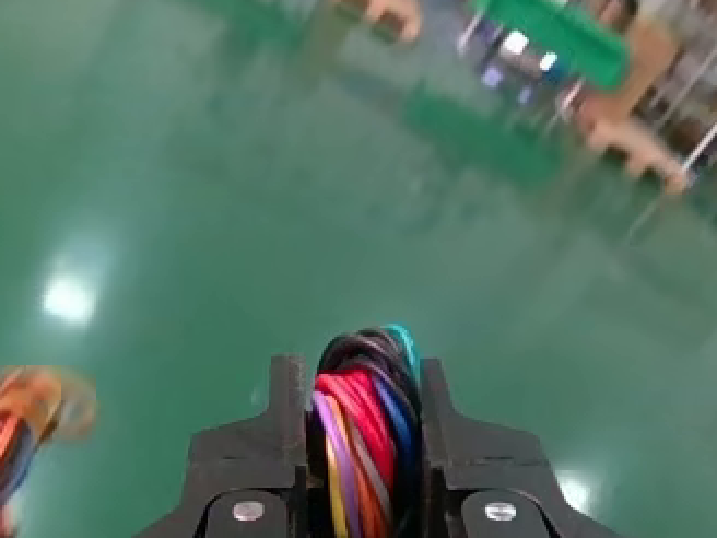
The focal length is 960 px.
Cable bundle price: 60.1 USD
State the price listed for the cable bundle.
60.1 USD
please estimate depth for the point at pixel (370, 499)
0.13 m
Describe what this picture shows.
A dark gripper holds a bundle of multicolored cables above a shiny green floor, with blurry objects in the background at the top right and another bundle at the left edge.
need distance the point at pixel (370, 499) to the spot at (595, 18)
3.53 m
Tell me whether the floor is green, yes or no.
Yes, the floor is green.
